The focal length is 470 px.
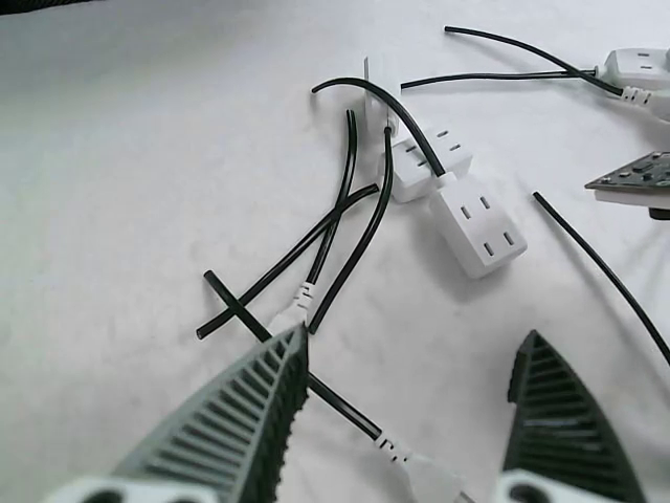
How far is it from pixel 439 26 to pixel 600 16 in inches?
4.02

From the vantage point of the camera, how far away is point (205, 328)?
0.21 meters

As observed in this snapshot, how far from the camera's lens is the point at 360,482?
18.9cm

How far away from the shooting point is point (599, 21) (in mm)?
298

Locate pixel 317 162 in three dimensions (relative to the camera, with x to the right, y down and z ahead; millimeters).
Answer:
(-4, -44, 253)

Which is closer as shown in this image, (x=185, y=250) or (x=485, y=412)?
(x=485, y=412)

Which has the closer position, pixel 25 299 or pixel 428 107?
pixel 25 299

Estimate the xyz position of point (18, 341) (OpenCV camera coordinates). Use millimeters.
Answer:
(-140, 43, 218)

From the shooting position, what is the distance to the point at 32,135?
26.5 cm

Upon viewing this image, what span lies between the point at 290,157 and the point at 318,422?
0.13m

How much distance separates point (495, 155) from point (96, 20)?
256 mm

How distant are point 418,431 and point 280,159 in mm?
148

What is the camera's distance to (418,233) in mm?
230

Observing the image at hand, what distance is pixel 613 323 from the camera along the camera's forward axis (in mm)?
212

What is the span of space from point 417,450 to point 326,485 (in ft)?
0.13

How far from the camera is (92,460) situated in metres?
0.20

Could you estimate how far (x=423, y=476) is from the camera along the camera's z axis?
0.606ft

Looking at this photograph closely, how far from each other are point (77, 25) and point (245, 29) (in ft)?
0.35

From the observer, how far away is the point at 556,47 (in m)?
0.29

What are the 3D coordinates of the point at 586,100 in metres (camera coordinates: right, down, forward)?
(0.144, -0.080, 0.263)
